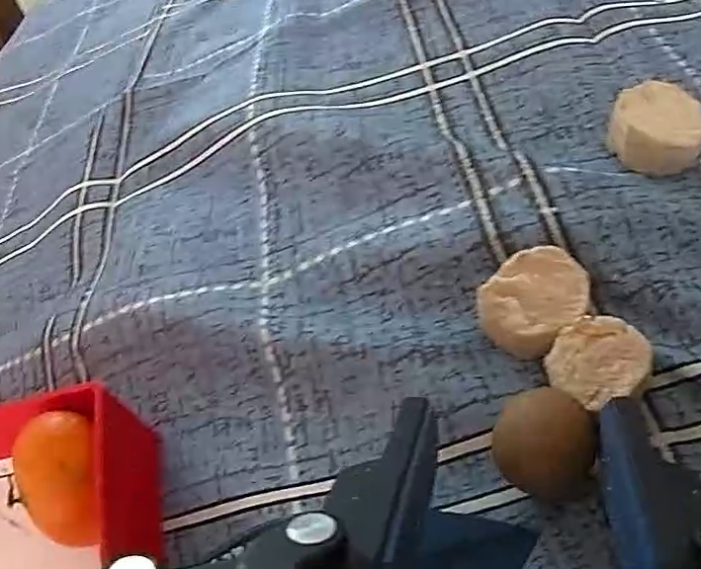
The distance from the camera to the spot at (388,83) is 22.2 cm.
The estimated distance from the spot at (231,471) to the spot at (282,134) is 12.4 cm.
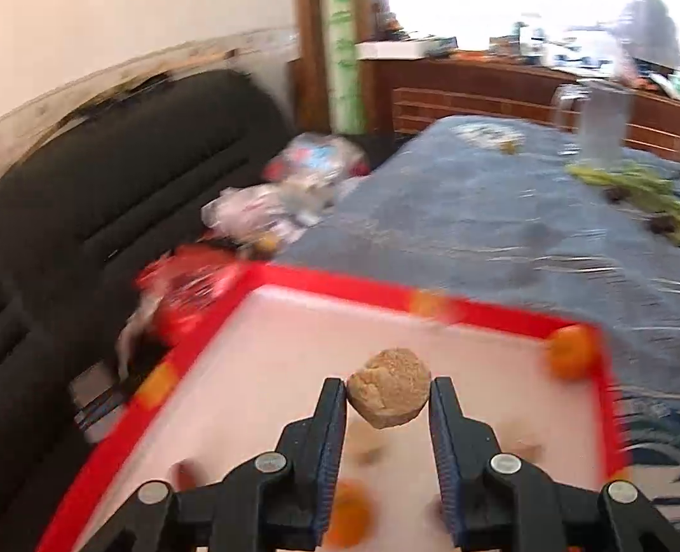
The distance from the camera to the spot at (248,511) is 6.3 cm.
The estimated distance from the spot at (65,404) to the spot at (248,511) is 79.9 cm.
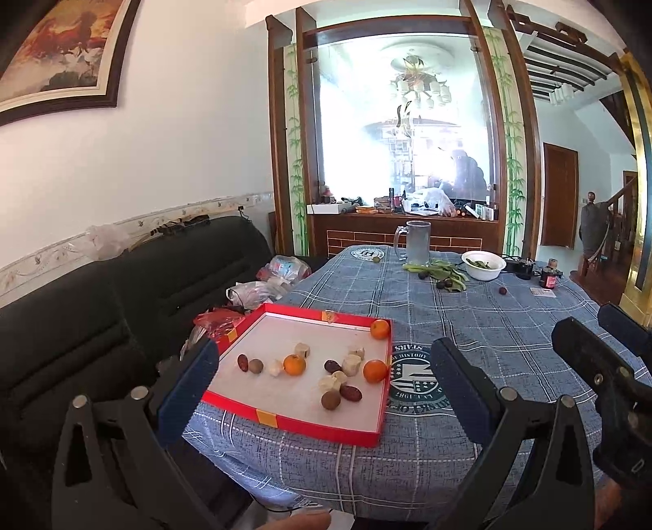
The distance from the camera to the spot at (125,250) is 83.5 cm.
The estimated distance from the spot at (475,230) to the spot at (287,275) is 108.2 cm.
